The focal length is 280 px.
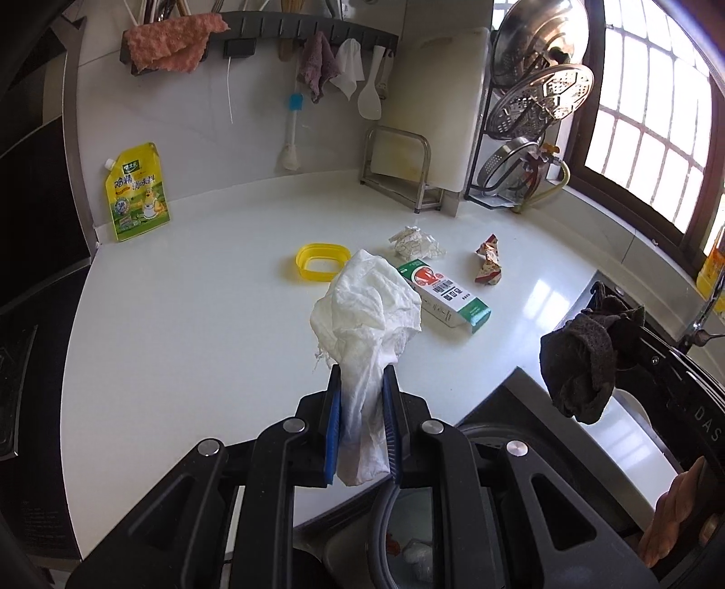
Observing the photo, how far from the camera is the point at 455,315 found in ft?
0.974

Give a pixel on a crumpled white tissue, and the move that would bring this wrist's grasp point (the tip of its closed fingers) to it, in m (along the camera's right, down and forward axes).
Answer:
(367,299), offset (0.003, -0.036, -0.001)

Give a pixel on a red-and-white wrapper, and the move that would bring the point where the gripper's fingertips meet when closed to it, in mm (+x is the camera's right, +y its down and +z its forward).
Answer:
[488,266], offset (187, -89, 251)

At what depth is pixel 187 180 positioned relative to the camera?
45.1cm

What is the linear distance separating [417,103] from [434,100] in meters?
0.048

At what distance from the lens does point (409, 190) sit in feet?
1.972

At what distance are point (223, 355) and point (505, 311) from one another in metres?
0.352

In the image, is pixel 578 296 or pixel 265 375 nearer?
pixel 265 375

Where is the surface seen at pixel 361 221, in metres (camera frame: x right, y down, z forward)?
(-0.003, -0.152, 0.504)

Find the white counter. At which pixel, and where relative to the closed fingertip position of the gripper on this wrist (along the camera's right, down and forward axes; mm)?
(190, 317), offset (-197, -18, 144)

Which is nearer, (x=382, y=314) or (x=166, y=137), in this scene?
(x=382, y=314)

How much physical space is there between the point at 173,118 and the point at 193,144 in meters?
0.076

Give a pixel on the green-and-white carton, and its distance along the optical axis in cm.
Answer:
(447, 295), 31.4 cm

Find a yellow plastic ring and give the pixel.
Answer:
[323, 262]

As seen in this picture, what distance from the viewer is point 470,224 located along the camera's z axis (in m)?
0.571

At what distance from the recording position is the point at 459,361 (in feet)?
0.901

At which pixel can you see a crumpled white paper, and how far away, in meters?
(417, 243), 0.380 meters

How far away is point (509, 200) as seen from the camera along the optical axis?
632mm

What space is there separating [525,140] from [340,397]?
63.4 centimetres

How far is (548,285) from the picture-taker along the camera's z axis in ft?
1.387

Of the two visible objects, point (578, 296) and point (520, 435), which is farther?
point (578, 296)

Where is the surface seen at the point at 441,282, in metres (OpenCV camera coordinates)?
(0.097, -0.025, 0.333)

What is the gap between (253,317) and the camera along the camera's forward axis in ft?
0.951
